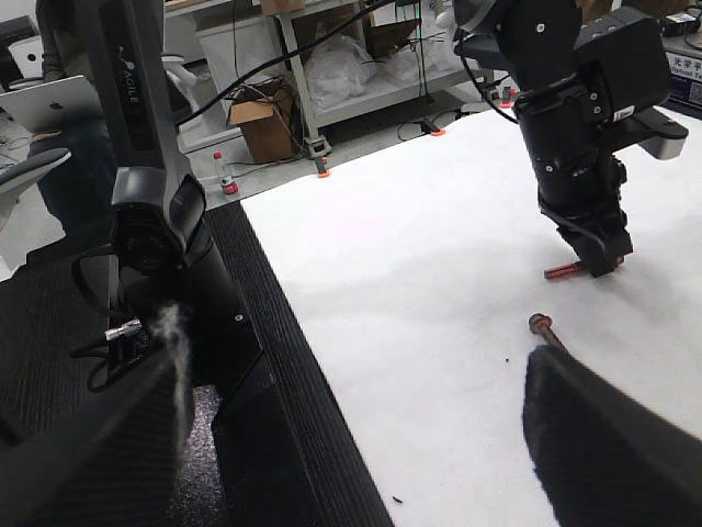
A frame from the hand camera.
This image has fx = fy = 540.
Operator: Distance between the point at (157, 78) and the point at (505, 501) please
[meters] No need to be exact. Just the number.
Robot: 0.39
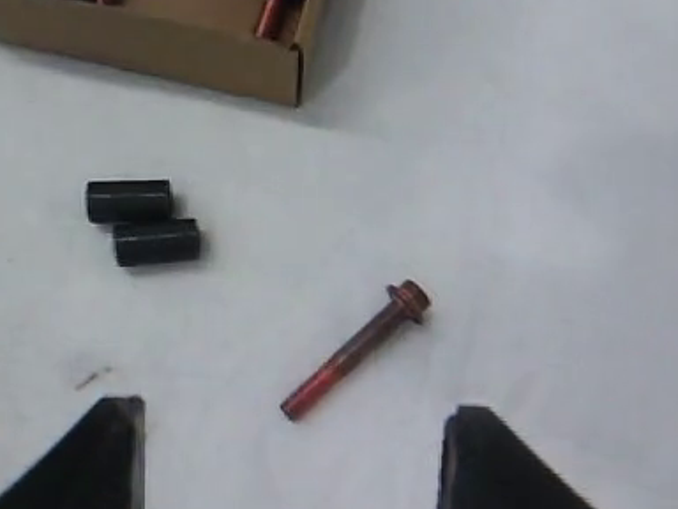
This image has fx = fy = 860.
Operator: Distance between the point at (542, 152) and the point at (440, 354) please
[meters] No need to be exact. Just the number.
Robot: 0.10
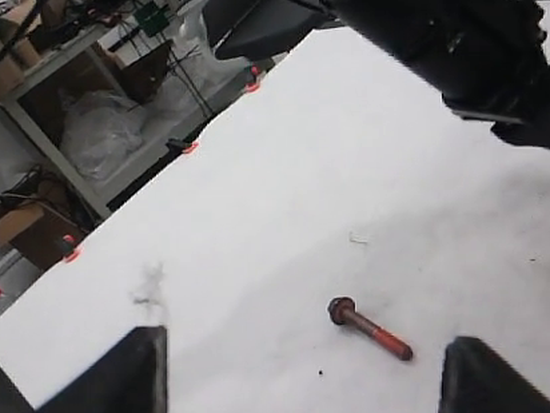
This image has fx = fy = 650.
Operator: Distance between the point at (22, 267) and the point at (366, 211) please
[meters] No need to be exact. Just the number.
Robot: 2.68
